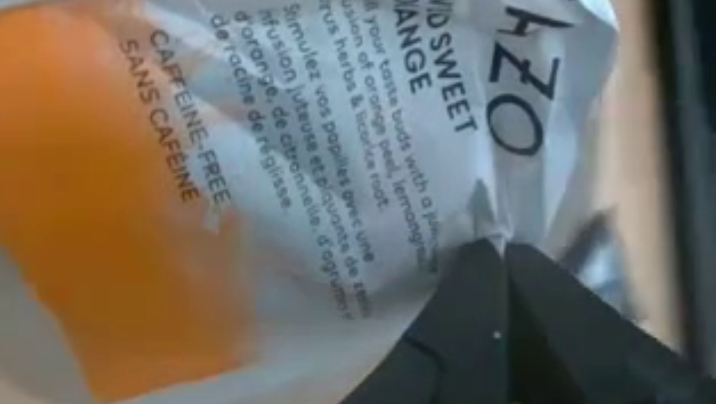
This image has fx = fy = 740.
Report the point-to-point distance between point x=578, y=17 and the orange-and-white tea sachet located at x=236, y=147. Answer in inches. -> roughly 1.9 inches
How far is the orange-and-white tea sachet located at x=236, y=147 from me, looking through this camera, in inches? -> roughly 3.8 inches
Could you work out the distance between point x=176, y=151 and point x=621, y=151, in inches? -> roughly 14.8 inches
